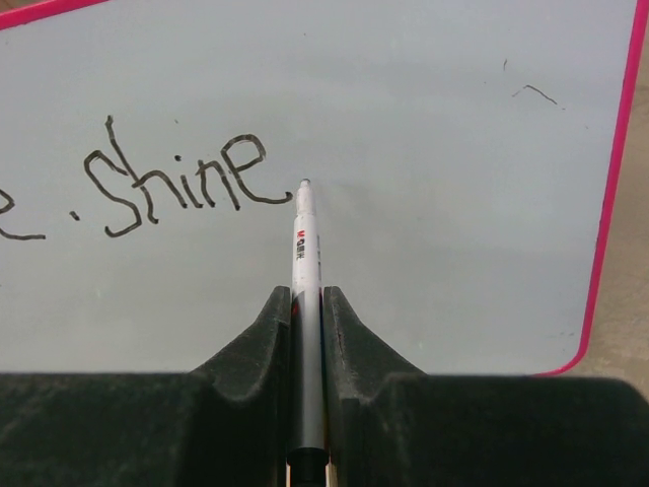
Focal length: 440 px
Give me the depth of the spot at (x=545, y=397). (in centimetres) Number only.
3.3

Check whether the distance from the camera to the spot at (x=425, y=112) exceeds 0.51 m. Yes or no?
no

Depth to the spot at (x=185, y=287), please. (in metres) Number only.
0.255

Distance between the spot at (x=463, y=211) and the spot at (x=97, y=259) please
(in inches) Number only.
8.0

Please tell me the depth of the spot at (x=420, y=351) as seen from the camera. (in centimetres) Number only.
29.7

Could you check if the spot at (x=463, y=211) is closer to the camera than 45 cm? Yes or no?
yes

